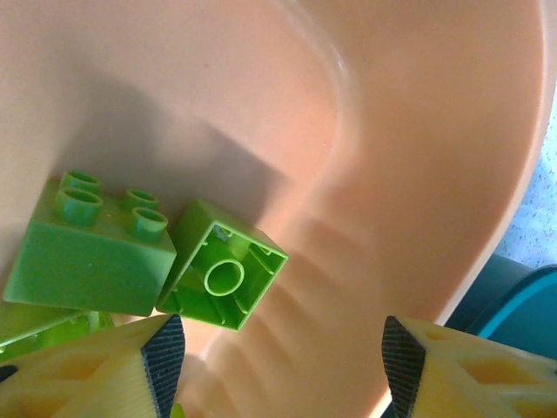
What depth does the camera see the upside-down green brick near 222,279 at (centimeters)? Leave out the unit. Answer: 10.9
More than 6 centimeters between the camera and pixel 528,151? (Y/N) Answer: Y.
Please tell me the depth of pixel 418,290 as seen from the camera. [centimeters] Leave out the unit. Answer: 9.9
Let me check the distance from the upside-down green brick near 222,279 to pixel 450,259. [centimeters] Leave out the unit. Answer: 6.9
